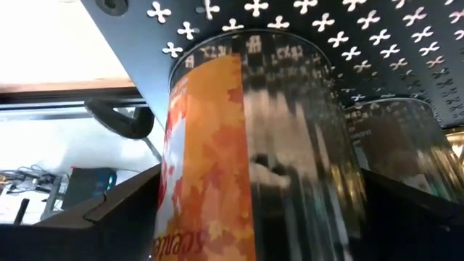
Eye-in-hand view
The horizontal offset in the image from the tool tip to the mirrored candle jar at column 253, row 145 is 0.6 cm to the left.
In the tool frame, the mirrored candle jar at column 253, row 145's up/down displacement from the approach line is 3.0 cm up.
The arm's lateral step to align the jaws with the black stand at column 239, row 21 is 1.0 cm to the left.
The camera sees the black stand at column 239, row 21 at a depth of 8.1 cm.
